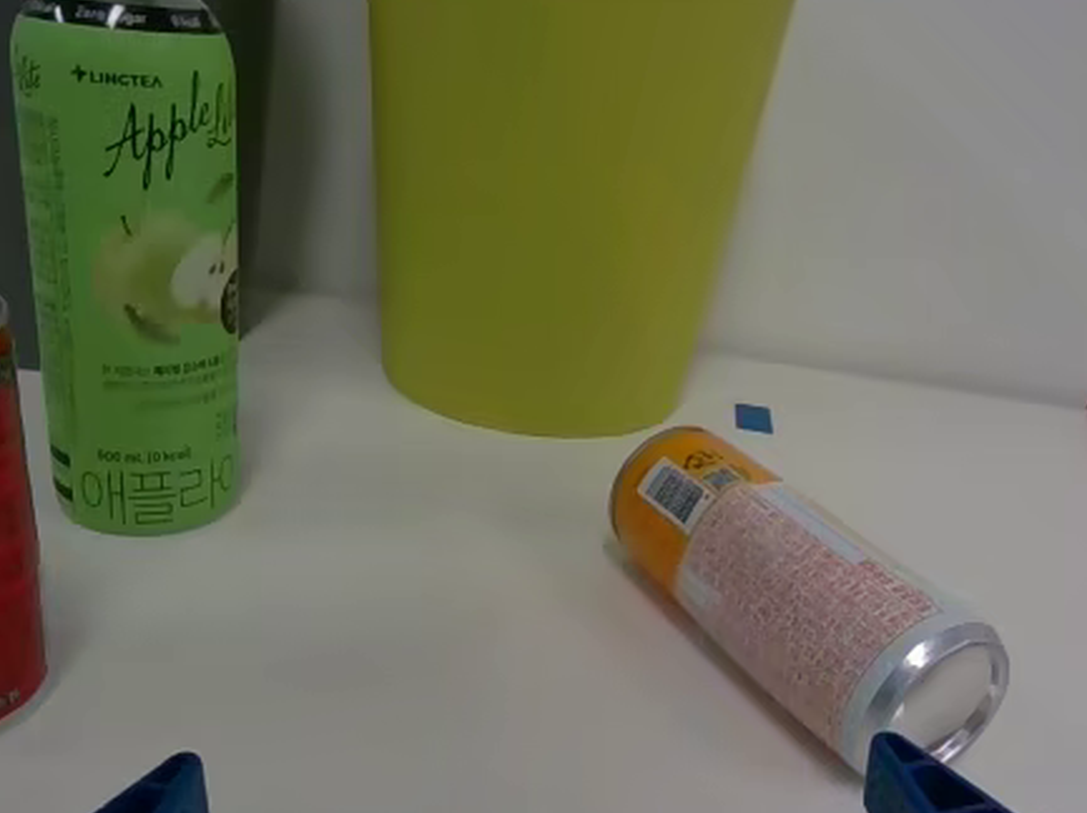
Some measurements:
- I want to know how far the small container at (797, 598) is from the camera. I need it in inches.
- That's 11 in.
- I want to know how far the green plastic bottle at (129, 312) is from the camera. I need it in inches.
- That's 12 in.
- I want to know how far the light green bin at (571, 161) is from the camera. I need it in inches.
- That's 16 in.
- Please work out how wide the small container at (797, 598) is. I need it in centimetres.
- Just about 5 cm.
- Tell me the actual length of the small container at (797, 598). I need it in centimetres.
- That's around 14 cm.
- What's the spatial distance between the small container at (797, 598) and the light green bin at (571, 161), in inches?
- Around 8 in.
